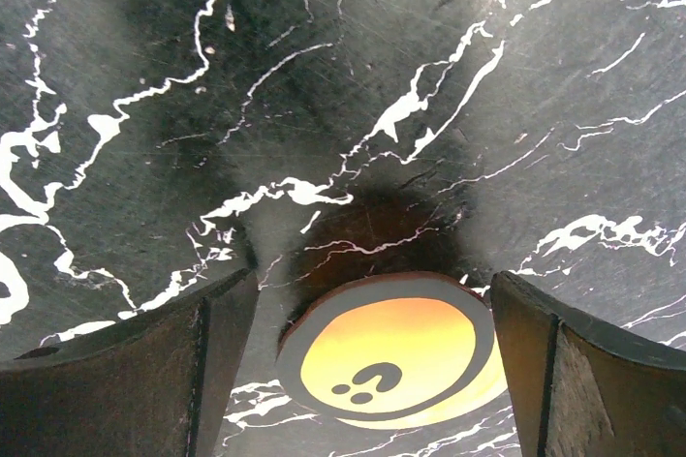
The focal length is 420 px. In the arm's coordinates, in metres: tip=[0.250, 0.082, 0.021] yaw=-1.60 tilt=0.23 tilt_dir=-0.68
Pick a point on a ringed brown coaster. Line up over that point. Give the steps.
Ringed brown coaster: pixel (390, 365)
Spot straight below the gripper: (367, 256)
Error right in the picture: about 0.006 m
Error up in the picture: about -0.045 m
Picture right, in the arm's axes = (cos(yaw), sin(yaw)) = (cos(-1.60), sin(-1.60)) = (-0.029, -1.000)
Picture up, in the arm's axes = (-sin(yaw), cos(yaw)) = (1.000, -0.029)
Move = error right * picture right + error up * picture up = 0.006 * (-0.029, -1.000) + (-0.045) * (1.000, -0.029) = (-0.045, -0.005) m
Goal = tip + move = (0.250, 0.082) + (-0.045, -0.005) = (0.205, 0.077) m
Distance to move = sqrt((-0.045)^2 + (-0.005)^2) = 0.045 m
Lined up before moving (within 0.02 m)? 0.045 >= 0.02, so no
